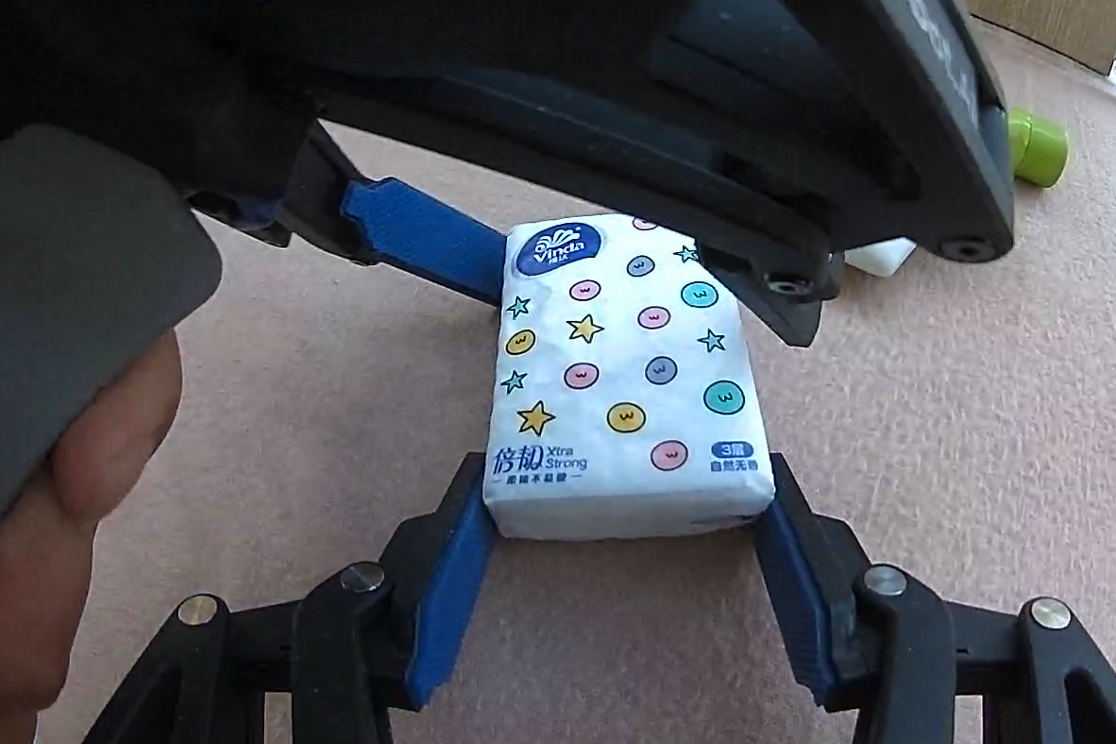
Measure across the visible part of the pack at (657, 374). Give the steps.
Actual size ~ 5.0 cm
Opposite edges: (494, 383), (750, 370)
Size in pixels = sqrt((750 - 494)**2 + (383 - 370)**2) = 256 px
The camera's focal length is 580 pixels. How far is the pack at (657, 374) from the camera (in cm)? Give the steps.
Distance = focal length * actual size / size in pixels = 580 * 5.0 / 256 = 11.3 cm
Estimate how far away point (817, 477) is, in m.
0.118
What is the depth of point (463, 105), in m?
0.053
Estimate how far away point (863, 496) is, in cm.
11.4
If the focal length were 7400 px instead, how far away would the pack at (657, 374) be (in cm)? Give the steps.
Distance = focal length * actual size / size in pixels = 7400 * 5.0 / 256 = 144.5 cm
